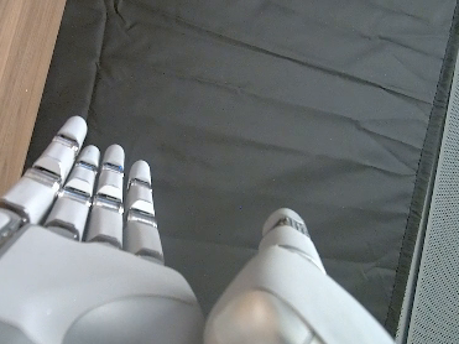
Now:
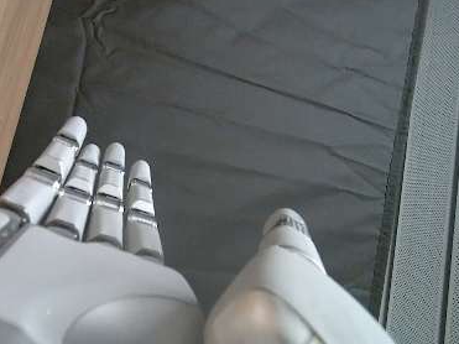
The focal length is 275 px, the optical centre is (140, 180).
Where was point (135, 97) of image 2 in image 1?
[155, 71]
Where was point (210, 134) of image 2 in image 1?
[231, 108]
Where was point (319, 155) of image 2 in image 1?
[346, 130]
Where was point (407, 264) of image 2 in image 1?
[439, 244]
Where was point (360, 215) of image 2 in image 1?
[388, 193]
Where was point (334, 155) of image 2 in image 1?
[362, 130]
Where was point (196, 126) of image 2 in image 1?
[216, 100]
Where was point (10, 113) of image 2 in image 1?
[34, 86]
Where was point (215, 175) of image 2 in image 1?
[236, 150]
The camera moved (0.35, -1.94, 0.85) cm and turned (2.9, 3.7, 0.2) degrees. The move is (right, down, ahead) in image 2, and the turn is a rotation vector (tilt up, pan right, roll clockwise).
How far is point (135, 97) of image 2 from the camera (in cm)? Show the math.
Same point in image 1: (155, 71)
Lens distortion: small, but non-square pixels can throw off triangulation
Depth ≈ 53.6 cm
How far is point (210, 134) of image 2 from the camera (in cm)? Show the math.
Same point in image 1: (231, 108)
Lens distortion: small, but non-square pixels can throw off triangulation
Depth ≈ 56.9 cm
